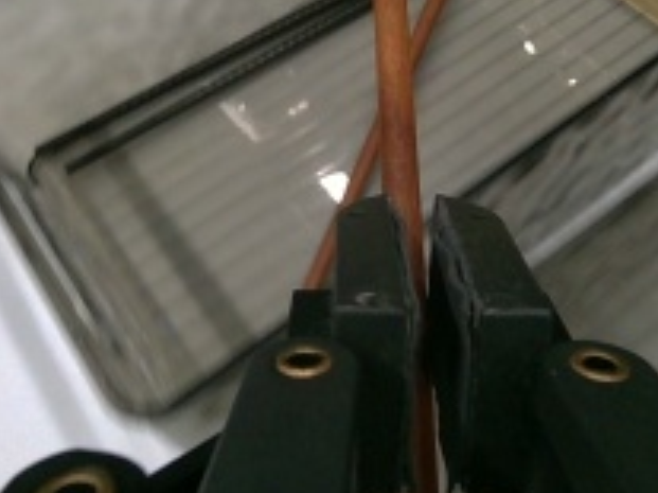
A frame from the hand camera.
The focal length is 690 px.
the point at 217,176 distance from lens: 26.2 cm
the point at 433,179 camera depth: 25.3 cm
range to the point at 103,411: 22.5 cm
